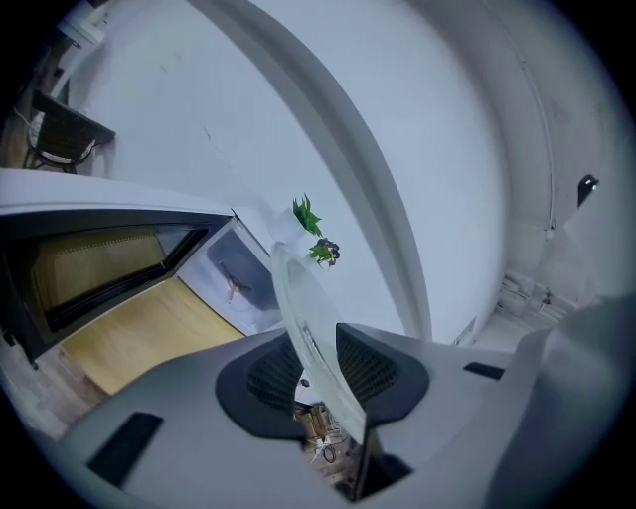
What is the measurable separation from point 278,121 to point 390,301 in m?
1.165

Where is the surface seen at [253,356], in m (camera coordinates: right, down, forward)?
(-0.031, 0.049, 0.061)

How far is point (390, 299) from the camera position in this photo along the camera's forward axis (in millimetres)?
920

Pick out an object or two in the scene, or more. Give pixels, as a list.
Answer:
- plate (304, 319)

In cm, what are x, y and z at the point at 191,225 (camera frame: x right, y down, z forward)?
(-18.2, -4.2, 17.3)

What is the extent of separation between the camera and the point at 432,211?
1.972 feet

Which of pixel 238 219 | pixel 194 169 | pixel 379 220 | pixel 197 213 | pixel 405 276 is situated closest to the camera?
pixel 197 213

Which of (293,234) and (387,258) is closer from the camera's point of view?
(293,234)

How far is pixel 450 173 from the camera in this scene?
1.861ft

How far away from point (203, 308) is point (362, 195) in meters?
0.754

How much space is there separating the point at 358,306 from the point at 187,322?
830mm

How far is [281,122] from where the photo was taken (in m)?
0.498

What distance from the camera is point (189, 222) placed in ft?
0.531

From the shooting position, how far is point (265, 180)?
56.3cm

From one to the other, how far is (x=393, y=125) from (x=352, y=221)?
0.449 metres

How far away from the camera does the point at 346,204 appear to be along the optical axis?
0.666 meters

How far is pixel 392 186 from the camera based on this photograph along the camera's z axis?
0.546 metres

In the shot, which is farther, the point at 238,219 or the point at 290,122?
the point at 290,122
